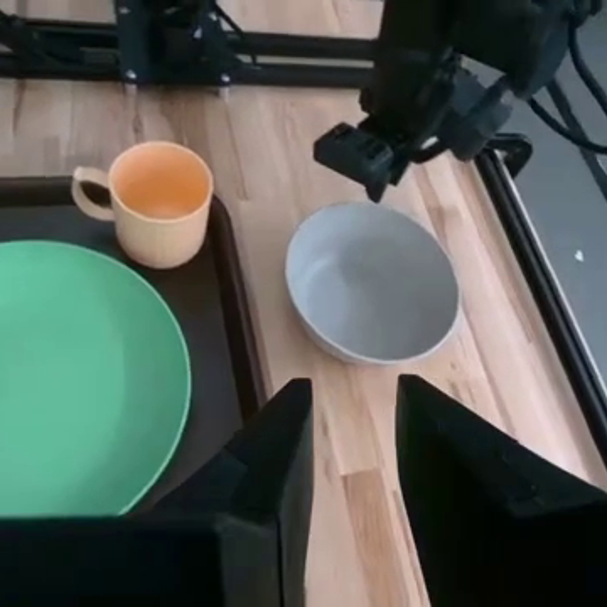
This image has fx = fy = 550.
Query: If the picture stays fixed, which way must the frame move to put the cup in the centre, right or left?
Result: left
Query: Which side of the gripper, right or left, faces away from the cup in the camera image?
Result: right
